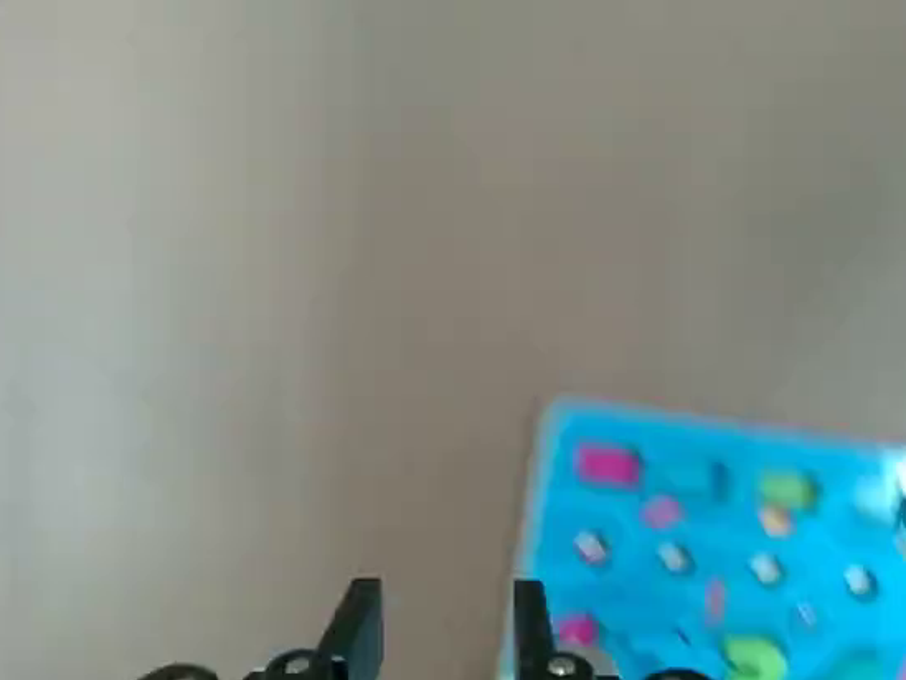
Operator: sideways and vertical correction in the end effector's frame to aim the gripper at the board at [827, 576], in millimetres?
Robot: 144mm to the right; 30mm down.
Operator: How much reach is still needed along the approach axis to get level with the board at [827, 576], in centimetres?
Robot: 9.8cm.
